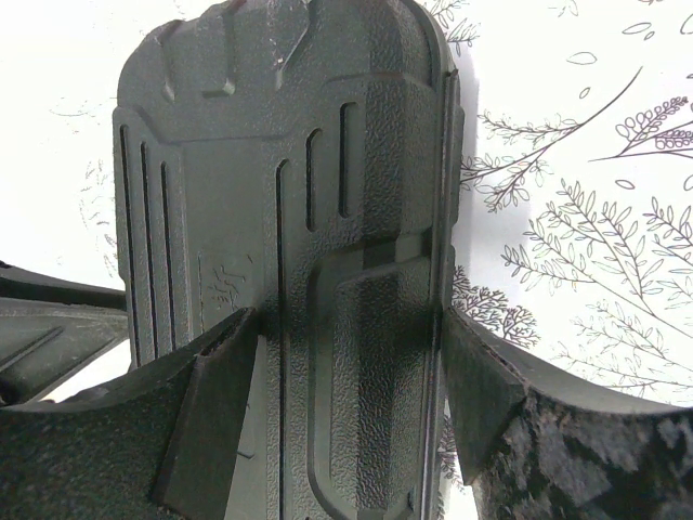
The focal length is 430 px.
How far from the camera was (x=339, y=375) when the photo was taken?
12.7cm

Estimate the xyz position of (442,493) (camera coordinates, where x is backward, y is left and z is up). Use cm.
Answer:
(-19.1, -4.2, -10.4)

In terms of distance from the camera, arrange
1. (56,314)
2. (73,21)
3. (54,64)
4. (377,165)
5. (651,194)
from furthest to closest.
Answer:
(54,64) > (73,21) > (56,314) > (651,194) > (377,165)

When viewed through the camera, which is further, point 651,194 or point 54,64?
point 54,64

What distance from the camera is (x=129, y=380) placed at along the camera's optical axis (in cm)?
8.4

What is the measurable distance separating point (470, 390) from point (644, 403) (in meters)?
0.05

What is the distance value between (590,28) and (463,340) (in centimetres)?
11.3

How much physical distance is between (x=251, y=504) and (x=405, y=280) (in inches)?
4.24

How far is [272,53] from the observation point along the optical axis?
128mm

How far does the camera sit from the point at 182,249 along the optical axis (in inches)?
6.50

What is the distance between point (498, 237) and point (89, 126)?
0.30 meters

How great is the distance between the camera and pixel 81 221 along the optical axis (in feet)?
1.08

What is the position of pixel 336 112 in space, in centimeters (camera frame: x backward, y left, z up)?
(-11.8, 0.4, 4.3)

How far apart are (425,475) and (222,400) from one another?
88 mm

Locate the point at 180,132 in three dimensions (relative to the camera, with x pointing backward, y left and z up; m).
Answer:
(-0.156, 0.063, 0.049)

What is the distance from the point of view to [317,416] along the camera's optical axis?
0.14 m

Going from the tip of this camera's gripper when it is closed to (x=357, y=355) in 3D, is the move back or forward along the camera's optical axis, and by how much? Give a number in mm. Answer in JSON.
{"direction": "back", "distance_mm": 25}

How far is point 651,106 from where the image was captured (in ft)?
0.44

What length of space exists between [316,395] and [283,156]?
7.5 centimetres

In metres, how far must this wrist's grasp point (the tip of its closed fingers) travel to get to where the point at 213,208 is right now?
0.06

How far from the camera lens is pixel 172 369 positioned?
0.291 ft

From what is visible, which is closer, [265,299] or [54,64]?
[265,299]

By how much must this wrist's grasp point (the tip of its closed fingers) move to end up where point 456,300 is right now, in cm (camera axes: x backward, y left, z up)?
(-2.7, -4.5, 0.4)

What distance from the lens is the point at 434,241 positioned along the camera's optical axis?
0.450 feet

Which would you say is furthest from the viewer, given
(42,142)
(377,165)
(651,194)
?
(42,142)

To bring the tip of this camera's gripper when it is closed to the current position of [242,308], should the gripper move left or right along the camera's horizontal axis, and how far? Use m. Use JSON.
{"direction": "left", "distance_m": 0.036}

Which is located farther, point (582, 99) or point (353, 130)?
point (582, 99)
